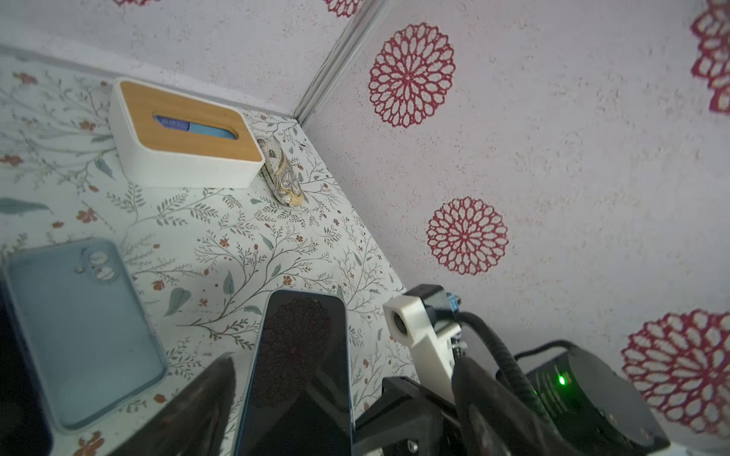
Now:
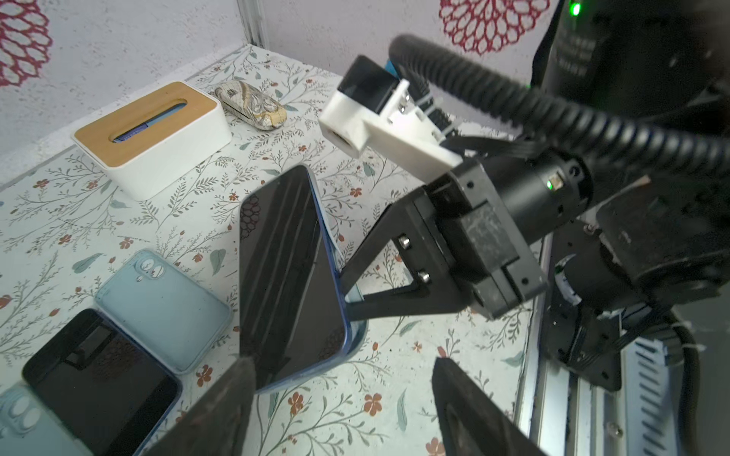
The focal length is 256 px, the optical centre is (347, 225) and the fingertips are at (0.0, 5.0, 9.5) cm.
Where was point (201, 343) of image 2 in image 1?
[108, 399]
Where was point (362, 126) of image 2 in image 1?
[423, 335]
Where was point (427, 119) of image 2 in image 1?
[451, 350]
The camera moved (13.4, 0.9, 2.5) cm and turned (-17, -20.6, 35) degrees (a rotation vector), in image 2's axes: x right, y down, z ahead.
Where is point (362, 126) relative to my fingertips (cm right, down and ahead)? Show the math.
Same point in image 1: (423, 335)
Lens distortion: small
Corrected for the turn = (423, 335) rotated by (17, 20.6, -35) degrees = (566, 169)
Shift in x = 566 − 362 = 204 px
Pixels from centre = 566 − 347 = 219 px
Depth = (focal length × move right − pixels from centre × move ahead) ÷ shift = (256 × 13.4 − 219 × 2.5) ÷ 204 = (3430.4 − 547.5) ÷ 204 = 2882.9 ÷ 204 = 14.1 cm
Right of the camera ≈ 0.8 cm
Down from the camera ≈ -5.1 cm
Offset = (right, down, depth) − fingertips = (0.8, -5.1, 14.1) − (0.0, 5.0, 9.5) = (0.8, -10.1, 4.6) cm
Would closing now pinch that exact spot? no
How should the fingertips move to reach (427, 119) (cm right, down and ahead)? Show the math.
Same point in image 1: (451, 350)
Lens distortion: small
Corrected for the turn = (451, 350) rotated by (17, 20.6, -35) degrees = (613, 163)
Shift in x = 613 − 427 = 186 px
Pixels from centre = 613 − 347 = 266 px
Depth = (focal length × move right − pixels from centre × move ahead) ÷ shift = (256 × 13.4 − 266 × 2.5) ÷ 186 = (3430.4 − 665) ÷ 186 = 2765.4 ÷ 186 = 14.9 cm
Right of the camera ≈ 4.7 cm
Down from the camera ≈ -5.8 cm
Offset = (right, down, depth) − fingertips = (4.7, -5.8, 14.9) − (0.0, 5.0, 9.5) = (4.7, -10.8, 5.4) cm
Would closing now pinch that exact spot? no
